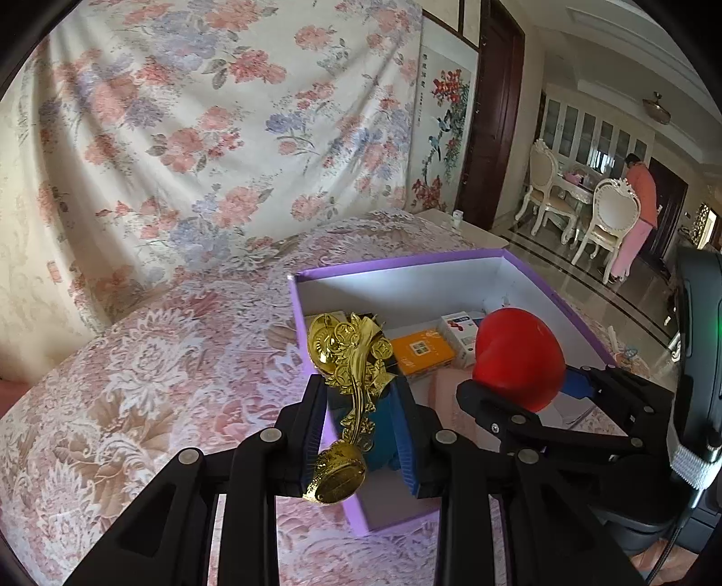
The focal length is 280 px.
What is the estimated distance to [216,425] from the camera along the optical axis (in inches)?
10.41

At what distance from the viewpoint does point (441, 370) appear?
0.295 meters

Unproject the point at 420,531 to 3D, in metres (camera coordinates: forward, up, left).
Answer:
(0.192, -0.202, -0.059)

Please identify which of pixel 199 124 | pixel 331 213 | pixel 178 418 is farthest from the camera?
pixel 331 213

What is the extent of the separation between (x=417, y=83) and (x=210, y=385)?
1223 mm

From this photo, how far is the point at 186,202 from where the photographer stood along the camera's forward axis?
0.530 metres

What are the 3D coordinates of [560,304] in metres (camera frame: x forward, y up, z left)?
(0.272, 0.009, -0.247)

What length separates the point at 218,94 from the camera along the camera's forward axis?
0.423 metres

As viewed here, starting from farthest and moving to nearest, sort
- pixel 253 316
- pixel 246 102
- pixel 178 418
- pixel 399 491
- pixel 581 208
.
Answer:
pixel 581 208
pixel 246 102
pixel 253 316
pixel 178 418
pixel 399 491

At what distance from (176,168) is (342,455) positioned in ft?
2.156

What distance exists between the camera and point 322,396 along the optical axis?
0.353 feet

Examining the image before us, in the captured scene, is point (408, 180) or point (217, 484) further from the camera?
point (408, 180)

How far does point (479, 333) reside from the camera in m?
0.156

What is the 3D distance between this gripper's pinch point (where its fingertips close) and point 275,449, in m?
0.064

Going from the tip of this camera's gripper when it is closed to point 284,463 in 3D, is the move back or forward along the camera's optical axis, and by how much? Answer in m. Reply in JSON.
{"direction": "back", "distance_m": 0.062}

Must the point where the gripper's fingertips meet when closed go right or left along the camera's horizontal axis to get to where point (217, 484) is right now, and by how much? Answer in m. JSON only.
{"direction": "left", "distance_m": 0.039}

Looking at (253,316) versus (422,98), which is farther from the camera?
(422,98)

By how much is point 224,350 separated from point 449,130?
145.5cm

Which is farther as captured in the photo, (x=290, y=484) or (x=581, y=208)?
(x=581, y=208)

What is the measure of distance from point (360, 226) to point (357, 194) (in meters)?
0.357

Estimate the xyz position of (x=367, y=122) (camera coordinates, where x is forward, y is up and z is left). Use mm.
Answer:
(762, 623, -38)

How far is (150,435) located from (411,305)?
372 millimetres

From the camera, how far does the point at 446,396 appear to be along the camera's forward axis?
0.267 meters

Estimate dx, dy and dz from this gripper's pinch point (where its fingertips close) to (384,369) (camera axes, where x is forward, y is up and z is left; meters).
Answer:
(-0.005, 0.008, -0.013)

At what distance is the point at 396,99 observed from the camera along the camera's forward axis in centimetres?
77.7

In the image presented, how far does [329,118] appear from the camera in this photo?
0.664 metres

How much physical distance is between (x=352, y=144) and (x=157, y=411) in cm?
87.1
